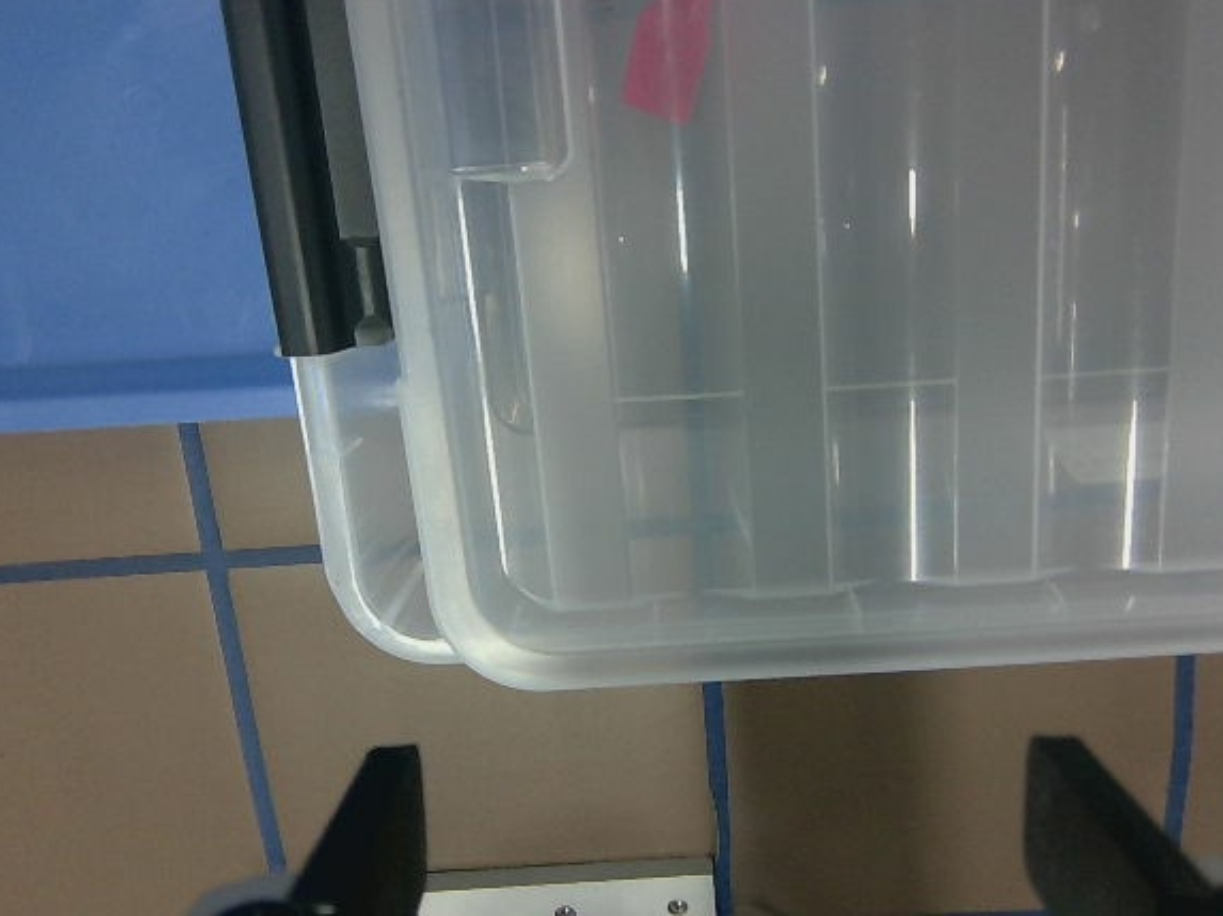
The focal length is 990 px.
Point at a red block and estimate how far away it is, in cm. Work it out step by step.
Position in the image: (671, 48)
Edges: (635, 33), (708, 52)
Apparent size = sqrt((708 - 635)^2 + (52 - 33)^2) = 75 px
Actual size: about 2.0 cm
Depth = focal length * actual size / apparent size = 990 * 2.0 / 75 = 26.4 cm
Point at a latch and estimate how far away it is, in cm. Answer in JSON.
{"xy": [295, 129], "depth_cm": 26.1}
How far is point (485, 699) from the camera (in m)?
0.503
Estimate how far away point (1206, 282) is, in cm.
28.0
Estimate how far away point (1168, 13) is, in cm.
26.2
